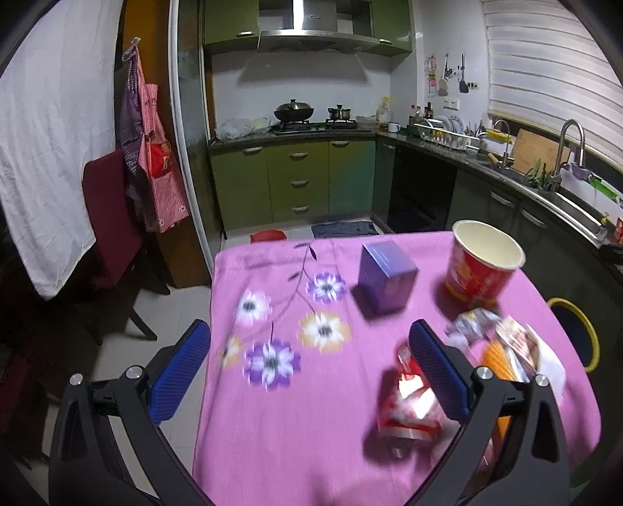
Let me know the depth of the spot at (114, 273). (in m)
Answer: 0.824 meters.
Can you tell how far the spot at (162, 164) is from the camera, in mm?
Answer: 886 millimeters.
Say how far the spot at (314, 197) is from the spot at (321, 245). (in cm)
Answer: 148.3 centimeters.
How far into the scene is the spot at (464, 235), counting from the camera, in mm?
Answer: 341 millimeters.
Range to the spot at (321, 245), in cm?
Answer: 44.7 centimeters.
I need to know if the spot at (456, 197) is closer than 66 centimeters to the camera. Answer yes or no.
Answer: No.
